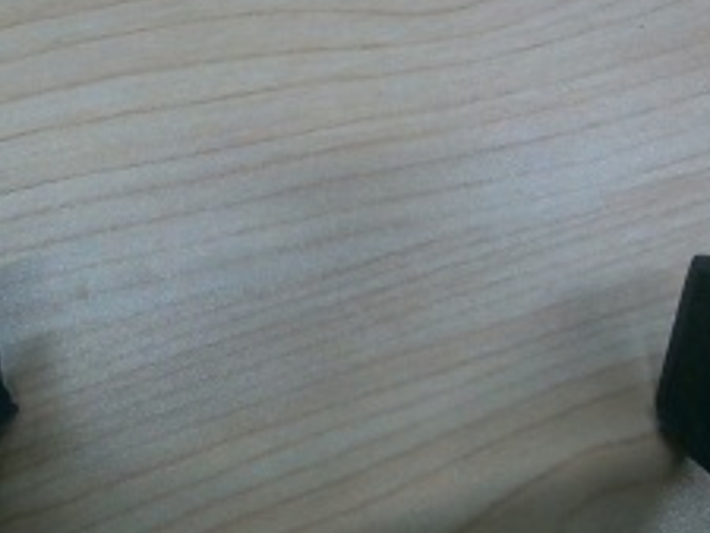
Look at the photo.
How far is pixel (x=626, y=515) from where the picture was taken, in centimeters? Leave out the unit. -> 9.6
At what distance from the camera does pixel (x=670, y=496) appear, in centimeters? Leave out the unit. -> 9.8
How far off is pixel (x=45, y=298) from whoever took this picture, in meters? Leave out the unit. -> 0.097
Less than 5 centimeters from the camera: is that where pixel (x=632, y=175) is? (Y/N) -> N.
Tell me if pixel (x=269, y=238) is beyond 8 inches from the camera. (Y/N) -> N.
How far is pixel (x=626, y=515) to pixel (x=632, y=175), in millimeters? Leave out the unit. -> 54
